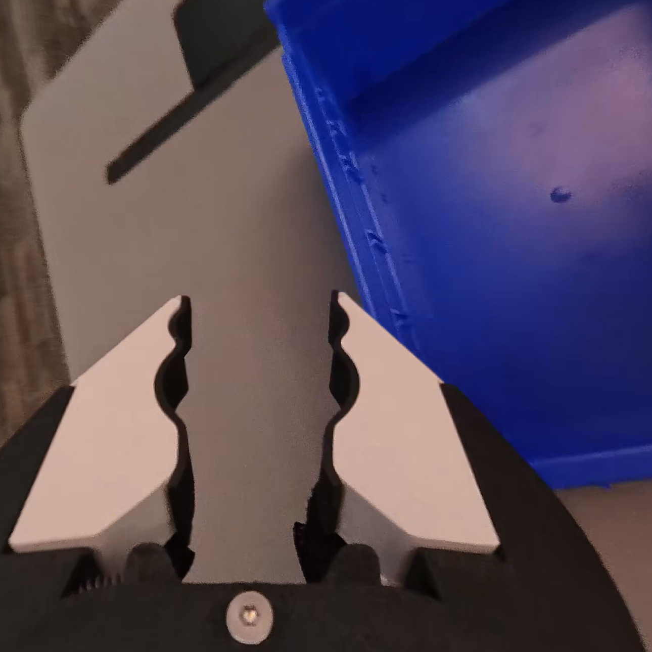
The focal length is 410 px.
### Need depth of the surface at x=557, y=125 from the camera. Use cm. Number only.
27.1

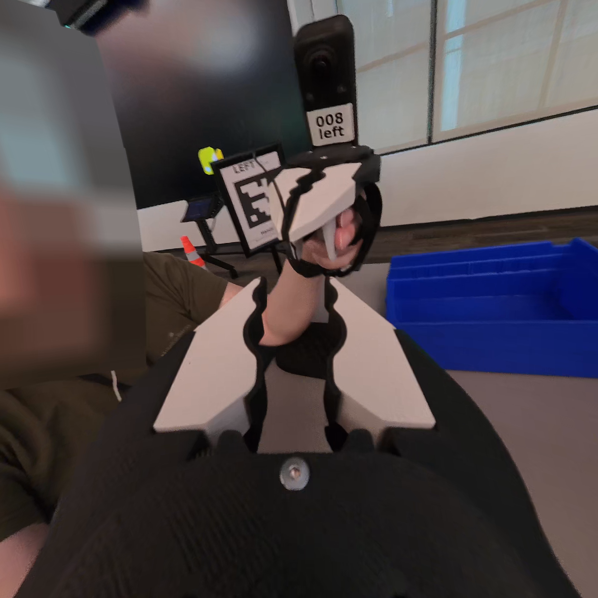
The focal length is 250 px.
### Need depth of the blue bin at x=485, y=307 from the camera. Use cm. Number only.
46.3

